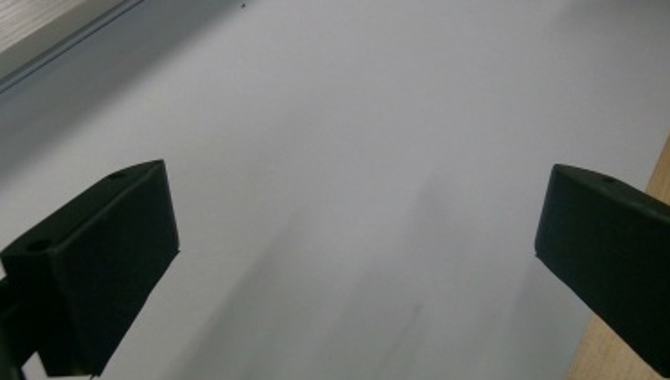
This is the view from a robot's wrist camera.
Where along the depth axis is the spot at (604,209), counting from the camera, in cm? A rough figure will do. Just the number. 7
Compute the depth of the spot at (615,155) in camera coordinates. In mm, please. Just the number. 153
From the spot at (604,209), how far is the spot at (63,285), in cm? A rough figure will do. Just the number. 10
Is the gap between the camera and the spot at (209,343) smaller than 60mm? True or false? False
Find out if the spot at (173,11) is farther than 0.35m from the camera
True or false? False
